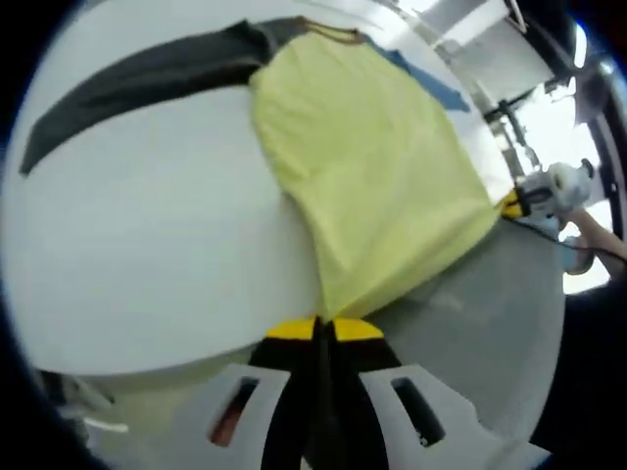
Prompt: Depth to the spot at (329, 148), please. Reply in plain English.
Response: 0.159 metres, roughly.

Prompt: what is distance of the white table at (148, 254) to the camera
Reply in plain English.
Response: Maybe 0.093 metres.

Prompt: Distance from the white table at (148, 254) to the spot at (388, 150)? Reply in plain English.
Response: Around 0.218 metres, point to point.

Prompt: Estimate how far from the lens the spot at (365, 224) is. Reply in plain English.
Response: 0.157 metres or so.

Prompt: Find out if the yellow shirt at (373, 166) is farther than 0.4 metres from the camera
Return a boolean.
Response: False

Prompt: closer to camera: the spot at (446, 100) or the spot at (203, 305)? Reply in plain English.
Response: Going with the spot at (203, 305).

